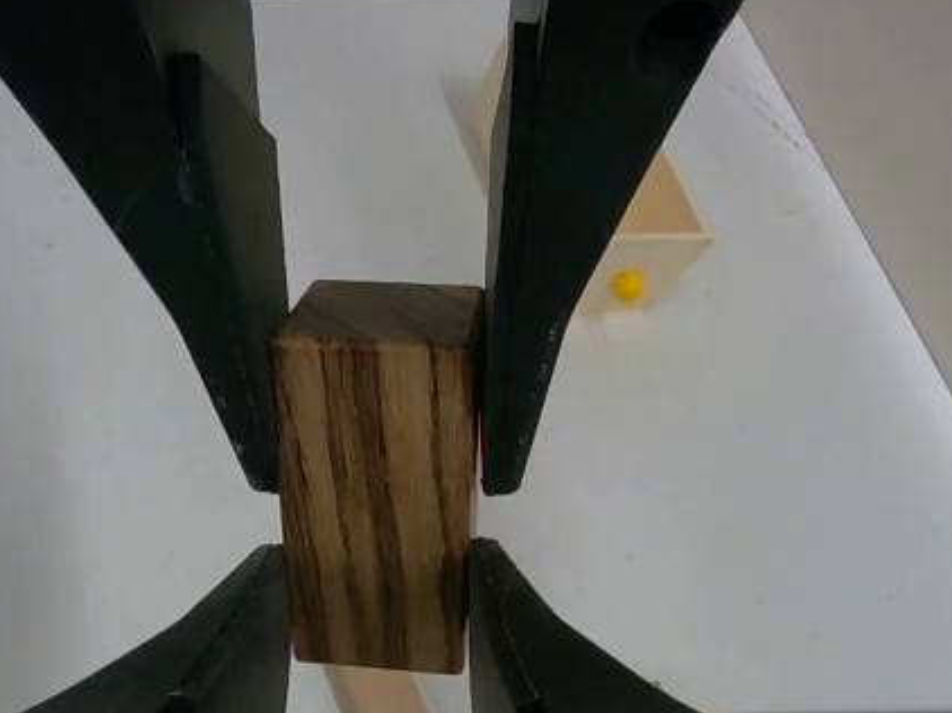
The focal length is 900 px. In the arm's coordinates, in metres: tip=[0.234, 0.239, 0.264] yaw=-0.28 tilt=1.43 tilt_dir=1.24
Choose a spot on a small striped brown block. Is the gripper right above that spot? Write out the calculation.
Small striped brown block: at (375, 362)
Spot straight below the gripper: (381, 564)
Error right in the image ≈ -0.011 m
Error up in the image ≈ 0.017 m
Image right, in the arm's axes = (cos(yaw), sin(yaw)) = (cos(-0.28), sin(-0.28)) = (0.961, -0.276)
Image up, in the arm's axes = (-sin(yaw), cos(yaw)) = (0.276, 0.961)
Move = error right × image right + error up × image up = -0.011 × (0.961, -0.276) + 0.017 × (0.276, 0.961) = (-0.006, 0.019) m
New position = tip + move = (0.234, 0.239) + (-0.006, 0.019) = (0.228, 0.258) m
Distance to move = √((-0.006)² + 0.019²) = 0.01992 m
Lined up (within 0.02 m)? 0.01992 < 0.02, so yes
